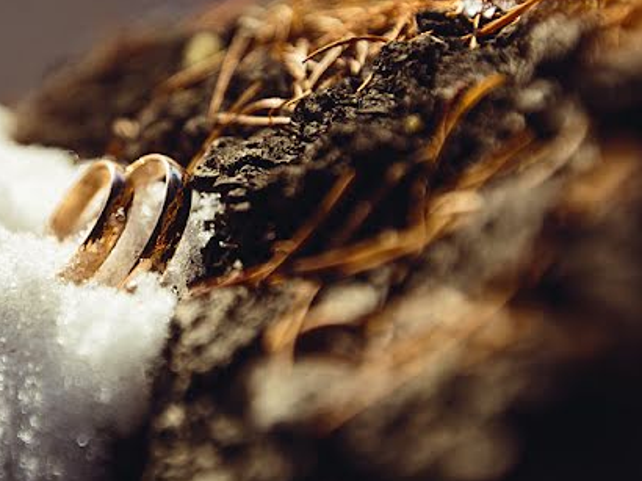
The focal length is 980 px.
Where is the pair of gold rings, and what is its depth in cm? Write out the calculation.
Location: (121, 215)
Opposite edges: (60, 273), (185, 179)
Span in pixels = √((185 − 60)² + (273 − 179)²) = 156 px
Physical span ≈ 2.0 cm
Depth = focal length × physical span ÷ span in pixels = 980 × 2.0 ÷ 156 = 12.6 cm
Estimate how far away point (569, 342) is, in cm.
7.8
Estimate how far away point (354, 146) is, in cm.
10.8
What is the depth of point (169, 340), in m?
0.108
